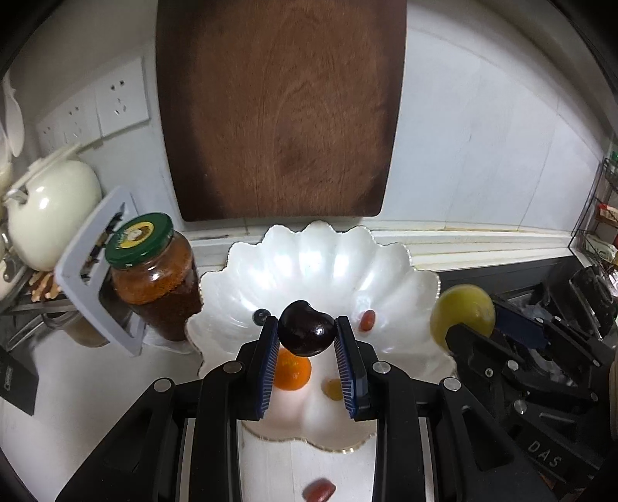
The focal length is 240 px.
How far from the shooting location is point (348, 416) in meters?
0.194

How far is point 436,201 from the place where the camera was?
335 millimetres

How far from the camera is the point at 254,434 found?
137 millimetres

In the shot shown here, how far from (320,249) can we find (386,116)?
200mm

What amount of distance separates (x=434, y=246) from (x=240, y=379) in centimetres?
40.9

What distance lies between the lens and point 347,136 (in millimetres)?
232

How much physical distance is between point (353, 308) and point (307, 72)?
0.286m

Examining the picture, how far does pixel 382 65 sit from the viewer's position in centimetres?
17.5

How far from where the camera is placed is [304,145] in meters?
0.238

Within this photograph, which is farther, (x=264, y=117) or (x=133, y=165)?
(x=133, y=165)

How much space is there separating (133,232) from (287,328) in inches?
7.83

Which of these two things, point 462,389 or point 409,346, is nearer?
point 462,389

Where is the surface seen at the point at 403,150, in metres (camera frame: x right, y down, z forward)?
(0.132, -0.150, 0.276)

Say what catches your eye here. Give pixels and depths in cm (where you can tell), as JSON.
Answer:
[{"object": "white countertop", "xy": [77, 406]}, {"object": "scalloped white bowl", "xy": [394, 278], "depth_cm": 30.5}, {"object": "green-lidded jar", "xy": [155, 278], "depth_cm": 19.4}, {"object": "red fruit", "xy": [319, 490]}]

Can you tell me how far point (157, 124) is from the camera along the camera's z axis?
0.217 m

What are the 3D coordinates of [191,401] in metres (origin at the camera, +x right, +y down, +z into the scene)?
(-0.039, 0.047, 0.064)

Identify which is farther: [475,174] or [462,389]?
[475,174]

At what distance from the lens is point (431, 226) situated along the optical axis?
1.219 feet
